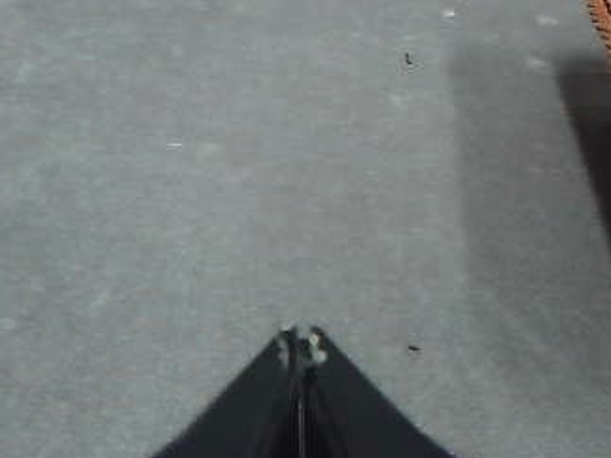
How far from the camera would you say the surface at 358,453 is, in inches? Around 3.7 inches.
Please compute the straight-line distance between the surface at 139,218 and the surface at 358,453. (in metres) It's about 0.285 metres.
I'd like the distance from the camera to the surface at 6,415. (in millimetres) Roughly 276 millimetres from the viewpoint.
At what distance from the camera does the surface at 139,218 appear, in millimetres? About 366 millimetres.
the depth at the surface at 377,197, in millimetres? About 392 millimetres.
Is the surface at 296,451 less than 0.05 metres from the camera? Nope.
